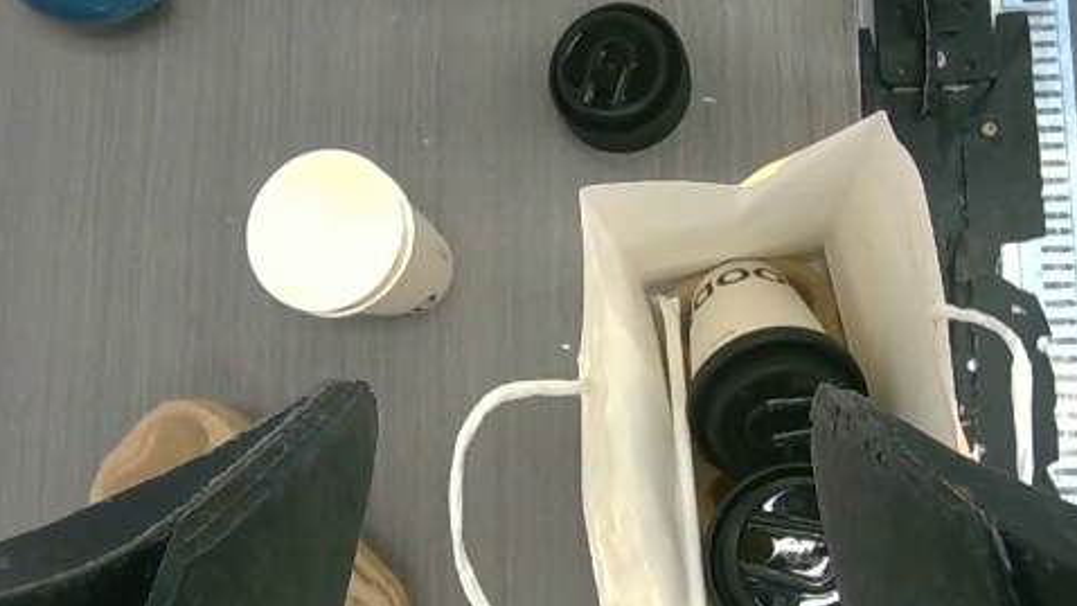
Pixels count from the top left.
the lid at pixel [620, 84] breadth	9 cm.
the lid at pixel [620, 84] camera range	55 cm.
